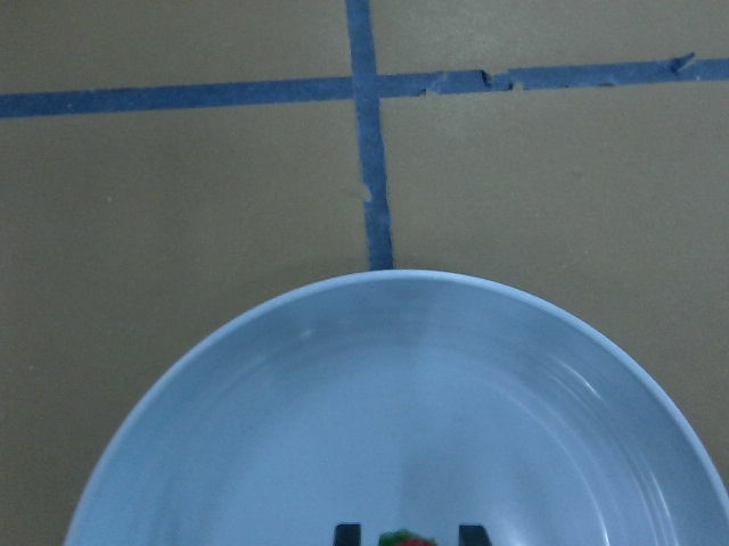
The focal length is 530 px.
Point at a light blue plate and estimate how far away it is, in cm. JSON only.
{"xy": [428, 403], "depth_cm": 18.1}
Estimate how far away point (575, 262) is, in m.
0.20
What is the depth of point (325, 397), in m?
0.18
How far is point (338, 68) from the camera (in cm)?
20.7
